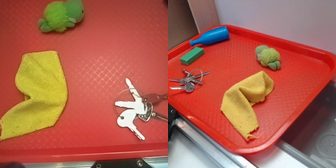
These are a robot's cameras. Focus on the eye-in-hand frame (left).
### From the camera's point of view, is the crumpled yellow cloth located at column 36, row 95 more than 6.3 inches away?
Yes.

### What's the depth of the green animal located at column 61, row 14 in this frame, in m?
Estimated at 0.297 metres.

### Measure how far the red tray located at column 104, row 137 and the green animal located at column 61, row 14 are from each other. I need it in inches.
Straight line: 7.7 inches.

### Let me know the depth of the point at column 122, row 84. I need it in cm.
Roughly 29.6 centimetres.

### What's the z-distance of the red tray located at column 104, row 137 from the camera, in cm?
The camera is 28.1 centimetres from the red tray located at column 104, row 137.

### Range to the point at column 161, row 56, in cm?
It's 30.0 centimetres away.

